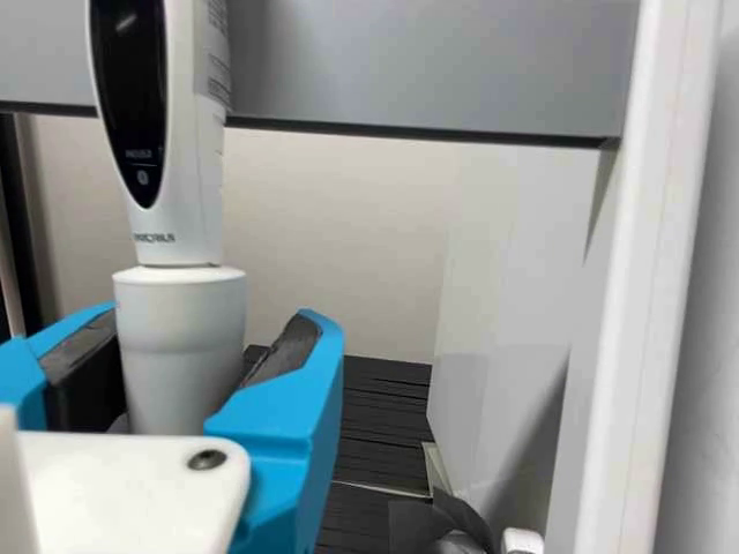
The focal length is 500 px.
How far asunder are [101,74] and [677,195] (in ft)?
0.508

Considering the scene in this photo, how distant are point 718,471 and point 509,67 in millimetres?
141

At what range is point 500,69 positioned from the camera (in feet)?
0.487

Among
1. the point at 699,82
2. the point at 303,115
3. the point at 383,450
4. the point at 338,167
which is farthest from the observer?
the point at 338,167

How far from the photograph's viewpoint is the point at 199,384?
5.40 inches

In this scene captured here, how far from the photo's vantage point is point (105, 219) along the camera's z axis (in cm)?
80.6

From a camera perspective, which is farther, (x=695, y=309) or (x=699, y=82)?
(x=695, y=309)

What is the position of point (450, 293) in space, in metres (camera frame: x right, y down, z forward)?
(0.077, 0.015, 0.473)

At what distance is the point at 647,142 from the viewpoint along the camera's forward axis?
0.451 ft

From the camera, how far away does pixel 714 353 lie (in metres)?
0.163

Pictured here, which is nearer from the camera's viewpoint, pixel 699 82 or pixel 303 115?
pixel 699 82

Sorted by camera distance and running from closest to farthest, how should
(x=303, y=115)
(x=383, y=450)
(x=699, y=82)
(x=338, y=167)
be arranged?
(x=699, y=82) < (x=303, y=115) < (x=383, y=450) < (x=338, y=167)

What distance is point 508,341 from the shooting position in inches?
12.16

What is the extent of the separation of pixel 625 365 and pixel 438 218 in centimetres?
60.3

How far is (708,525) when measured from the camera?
0.534 feet

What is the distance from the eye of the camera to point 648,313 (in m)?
0.138

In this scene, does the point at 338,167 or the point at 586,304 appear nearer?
the point at 586,304

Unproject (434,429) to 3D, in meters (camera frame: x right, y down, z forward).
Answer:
(0.065, 0.152, 0.503)

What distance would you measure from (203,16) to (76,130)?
0.764 m

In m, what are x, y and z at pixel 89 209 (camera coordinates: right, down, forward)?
(-0.442, -0.108, 0.805)

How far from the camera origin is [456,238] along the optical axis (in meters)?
0.469
